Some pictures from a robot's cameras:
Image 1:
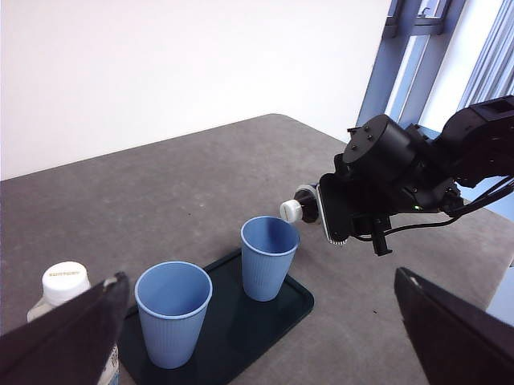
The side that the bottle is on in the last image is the left.
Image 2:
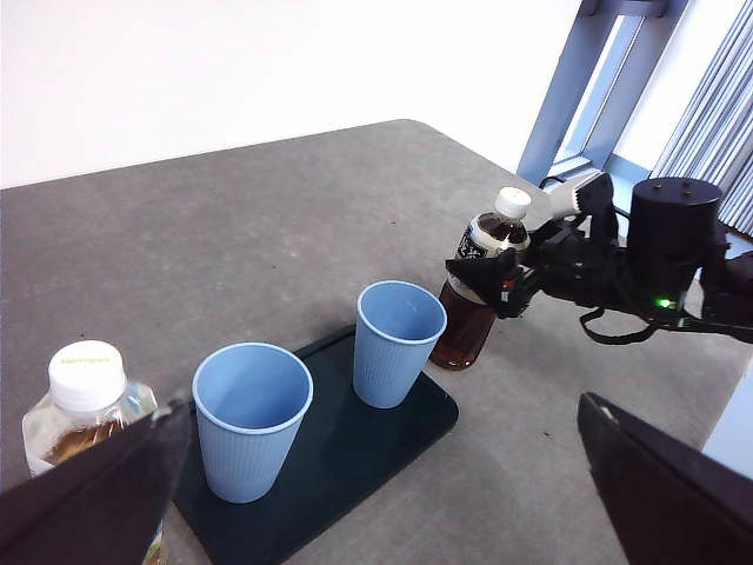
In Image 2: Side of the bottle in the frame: right.
